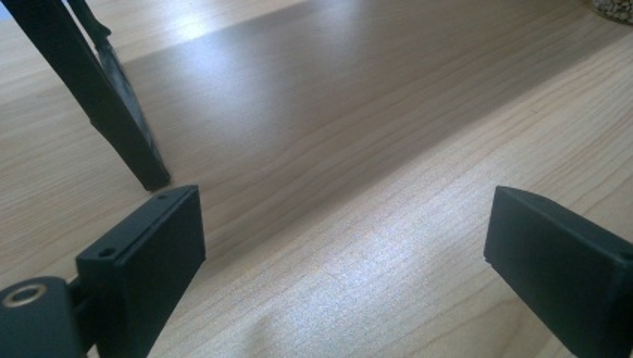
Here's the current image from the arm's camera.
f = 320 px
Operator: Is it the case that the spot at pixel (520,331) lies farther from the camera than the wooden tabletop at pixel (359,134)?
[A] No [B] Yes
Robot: A
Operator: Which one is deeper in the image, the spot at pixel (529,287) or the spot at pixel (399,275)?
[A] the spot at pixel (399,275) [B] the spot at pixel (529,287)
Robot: A
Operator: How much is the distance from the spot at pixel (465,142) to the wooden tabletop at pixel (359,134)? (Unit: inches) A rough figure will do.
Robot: 2 inches
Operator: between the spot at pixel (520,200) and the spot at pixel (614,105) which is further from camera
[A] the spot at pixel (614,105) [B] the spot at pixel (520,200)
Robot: A
